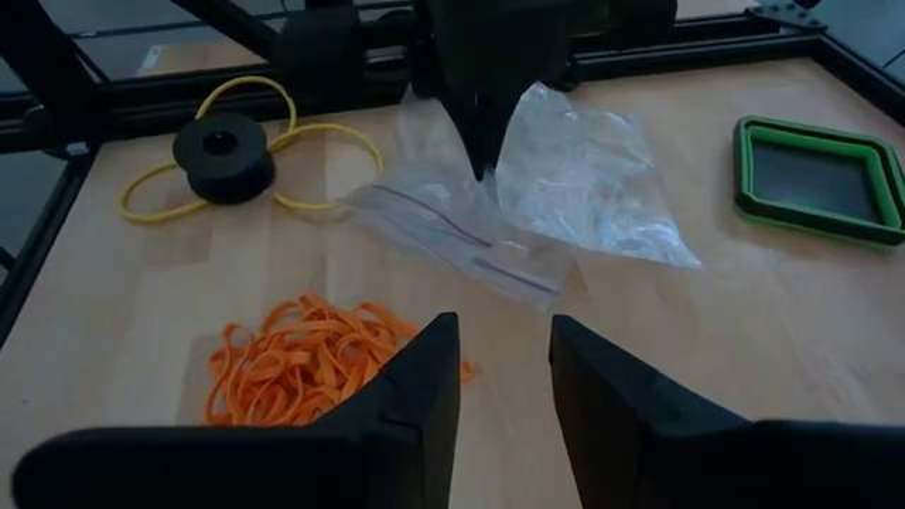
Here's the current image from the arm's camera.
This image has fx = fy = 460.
**Question:** Estimate the offset from the camera to the black spool in millimeters, expressed along x forward, y left, z up.
**Answer:** (350, 179, 78)

